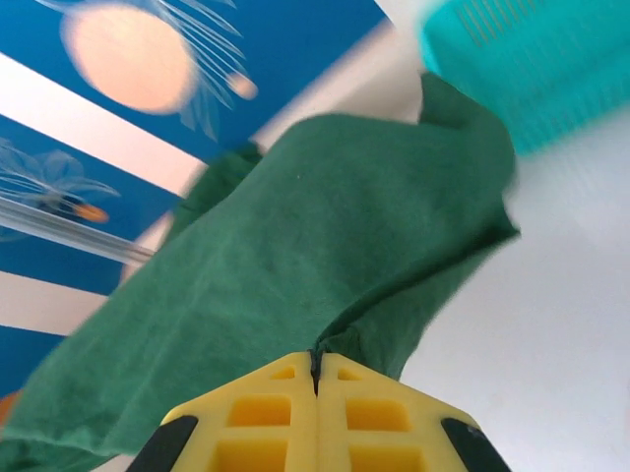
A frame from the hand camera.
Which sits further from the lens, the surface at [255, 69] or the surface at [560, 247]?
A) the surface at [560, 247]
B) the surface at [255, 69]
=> B) the surface at [255, 69]
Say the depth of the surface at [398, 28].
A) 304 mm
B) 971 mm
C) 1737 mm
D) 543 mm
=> D) 543 mm
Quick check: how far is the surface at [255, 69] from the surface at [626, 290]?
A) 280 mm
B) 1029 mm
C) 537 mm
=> C) 537 mm
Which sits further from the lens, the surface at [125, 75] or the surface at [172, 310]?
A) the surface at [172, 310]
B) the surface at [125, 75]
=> B) the surface at [125, 75]
